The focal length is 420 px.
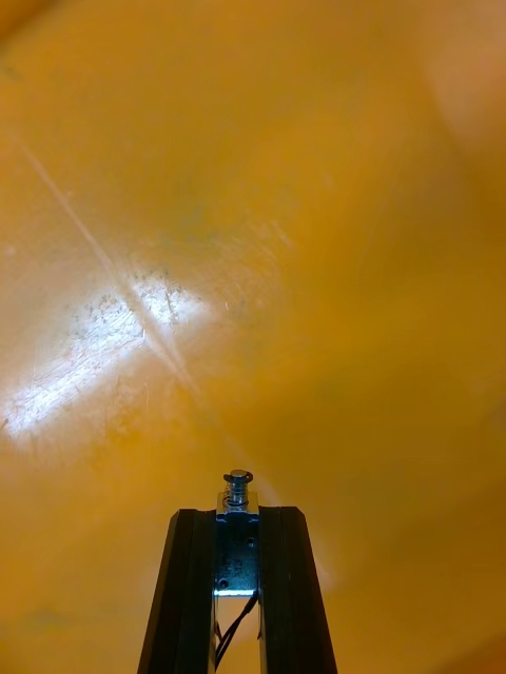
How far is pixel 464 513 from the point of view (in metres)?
0.145

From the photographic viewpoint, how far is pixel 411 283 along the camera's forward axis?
0.446 feet

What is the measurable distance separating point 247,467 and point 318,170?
103mm

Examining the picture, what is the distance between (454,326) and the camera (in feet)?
0.450

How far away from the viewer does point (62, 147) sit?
13.3cm

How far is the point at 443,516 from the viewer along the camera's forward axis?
5.71 inches

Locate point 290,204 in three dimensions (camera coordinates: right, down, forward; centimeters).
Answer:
(1.5, -4.0, 13.4)

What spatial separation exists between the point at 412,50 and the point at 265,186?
0.202 ft

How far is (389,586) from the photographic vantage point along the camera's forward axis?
14.9cm

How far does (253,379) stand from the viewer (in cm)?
14.1

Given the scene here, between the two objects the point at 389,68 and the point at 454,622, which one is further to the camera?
the point at 454,622

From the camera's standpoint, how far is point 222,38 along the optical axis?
0.129 m

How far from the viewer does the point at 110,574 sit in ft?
0.495

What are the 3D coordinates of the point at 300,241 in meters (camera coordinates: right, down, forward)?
(0.019, -0.028, 0.135)

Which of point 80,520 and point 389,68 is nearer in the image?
point 389,68

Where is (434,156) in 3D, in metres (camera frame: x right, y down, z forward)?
(0.061, -0.054, 0.131)

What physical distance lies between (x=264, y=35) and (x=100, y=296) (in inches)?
3.87

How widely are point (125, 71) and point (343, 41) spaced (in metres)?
0.069

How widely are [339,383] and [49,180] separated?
0.118 metres

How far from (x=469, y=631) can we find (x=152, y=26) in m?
0.235
